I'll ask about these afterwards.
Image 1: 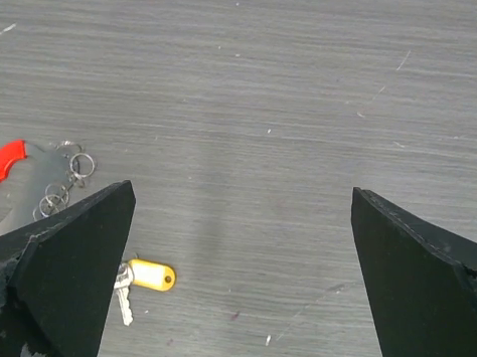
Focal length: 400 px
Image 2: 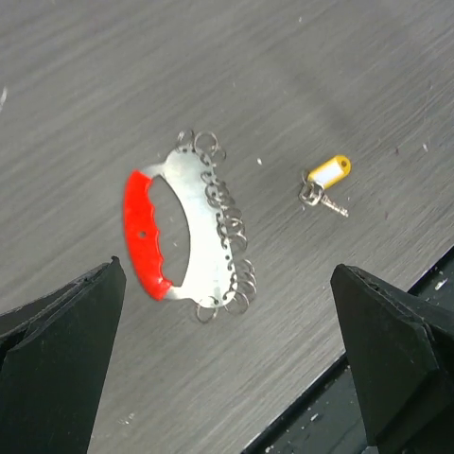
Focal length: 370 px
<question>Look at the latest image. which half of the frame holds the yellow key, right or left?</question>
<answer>right</answer>
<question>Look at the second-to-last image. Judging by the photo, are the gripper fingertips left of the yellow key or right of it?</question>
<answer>right</answer>
